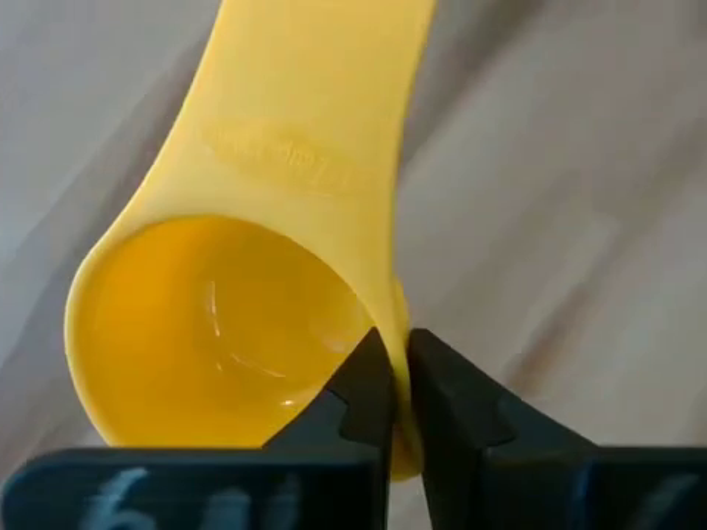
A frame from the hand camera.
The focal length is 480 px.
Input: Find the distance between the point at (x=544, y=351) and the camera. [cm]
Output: 20.4 cm
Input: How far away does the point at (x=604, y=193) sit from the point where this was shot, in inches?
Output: 8.0 in
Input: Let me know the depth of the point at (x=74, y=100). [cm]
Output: 16.0 cm
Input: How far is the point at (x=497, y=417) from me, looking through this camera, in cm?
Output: 6.5 cm
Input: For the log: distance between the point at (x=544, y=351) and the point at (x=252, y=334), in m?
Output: 0.132 m
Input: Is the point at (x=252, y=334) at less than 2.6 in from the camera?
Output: no
